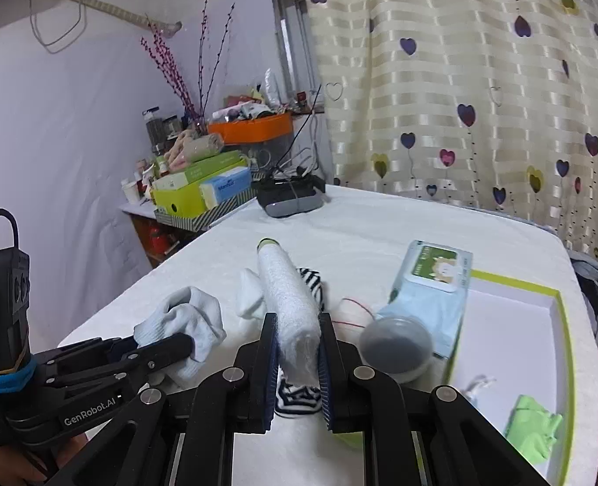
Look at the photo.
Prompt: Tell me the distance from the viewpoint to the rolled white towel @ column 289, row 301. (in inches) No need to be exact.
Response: 5

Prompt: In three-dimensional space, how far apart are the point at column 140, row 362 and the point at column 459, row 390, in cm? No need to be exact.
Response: 28

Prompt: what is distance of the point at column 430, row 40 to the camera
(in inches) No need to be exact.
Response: 20

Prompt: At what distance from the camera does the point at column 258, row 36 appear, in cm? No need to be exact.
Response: 79

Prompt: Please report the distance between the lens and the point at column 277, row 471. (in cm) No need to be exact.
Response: 17

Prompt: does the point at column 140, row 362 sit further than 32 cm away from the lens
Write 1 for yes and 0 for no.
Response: 0

